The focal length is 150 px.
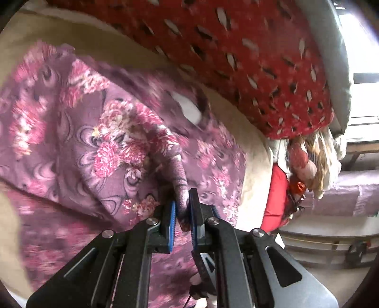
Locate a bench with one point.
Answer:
[350, 197]

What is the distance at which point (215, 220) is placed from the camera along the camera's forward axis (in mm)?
78

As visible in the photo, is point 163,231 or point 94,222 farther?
point 94,222

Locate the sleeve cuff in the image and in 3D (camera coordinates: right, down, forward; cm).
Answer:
(181,185), at (-0.4, 2.3, 11.6)

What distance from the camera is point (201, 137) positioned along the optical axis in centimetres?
22.8

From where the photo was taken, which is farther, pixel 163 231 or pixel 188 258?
pixel 188 258

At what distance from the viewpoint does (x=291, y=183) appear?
725mm

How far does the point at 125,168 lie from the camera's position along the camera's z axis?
0.119m

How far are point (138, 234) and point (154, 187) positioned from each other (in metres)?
0.063

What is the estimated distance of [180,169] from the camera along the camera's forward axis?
0.120 metres

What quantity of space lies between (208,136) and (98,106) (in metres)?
0.176

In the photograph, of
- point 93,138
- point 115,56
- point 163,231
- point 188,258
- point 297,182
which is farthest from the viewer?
point 297,182

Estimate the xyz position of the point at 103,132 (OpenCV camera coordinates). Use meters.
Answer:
(-0.072, -0.021, 0.110)

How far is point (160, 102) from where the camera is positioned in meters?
0.190

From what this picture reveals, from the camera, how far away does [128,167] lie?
4.74 inches

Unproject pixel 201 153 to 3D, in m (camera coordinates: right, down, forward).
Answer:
(0.024, -0.004, 0.226)

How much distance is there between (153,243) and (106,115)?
0.347 feet

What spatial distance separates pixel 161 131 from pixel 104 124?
5.1 centimetres

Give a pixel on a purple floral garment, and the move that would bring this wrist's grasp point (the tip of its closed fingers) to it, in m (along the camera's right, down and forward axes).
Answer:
(118, 147), offset (-0.058, -0.043, -0.014)

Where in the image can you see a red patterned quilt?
(249,59)

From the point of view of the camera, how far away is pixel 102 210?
0.375 feet

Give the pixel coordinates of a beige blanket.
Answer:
(255,151)
